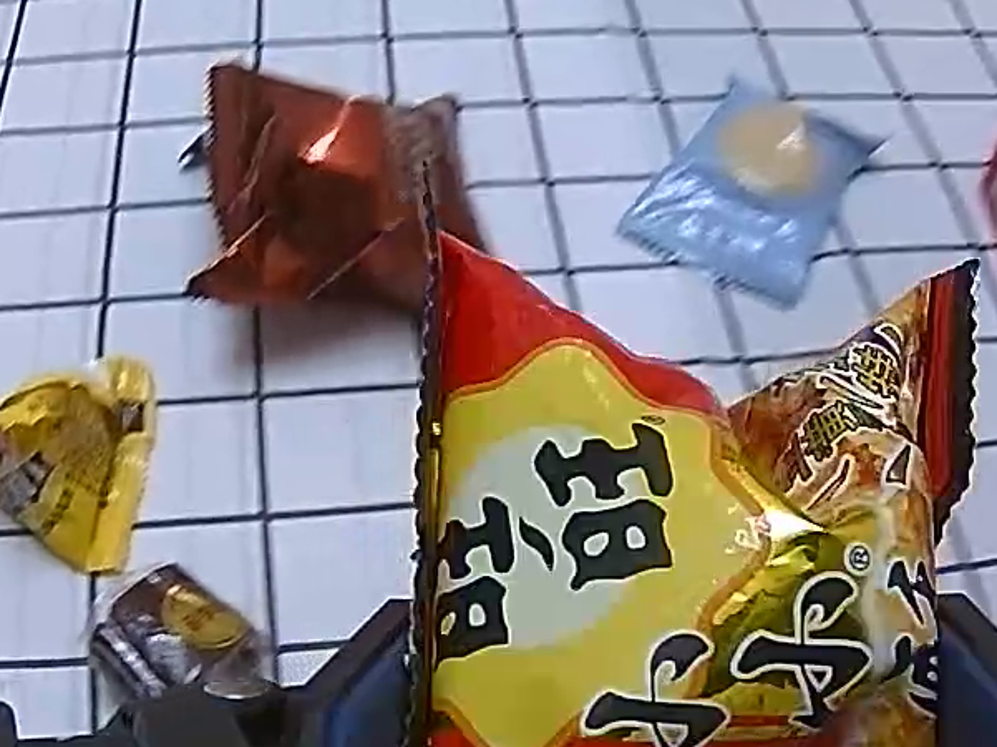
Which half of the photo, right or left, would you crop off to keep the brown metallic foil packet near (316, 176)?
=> Right
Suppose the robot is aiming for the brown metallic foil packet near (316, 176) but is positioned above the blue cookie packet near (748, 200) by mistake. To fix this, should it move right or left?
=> Left
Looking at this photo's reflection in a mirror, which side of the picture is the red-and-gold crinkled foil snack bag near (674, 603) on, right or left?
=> Left
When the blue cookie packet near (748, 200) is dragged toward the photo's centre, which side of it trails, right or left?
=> Right
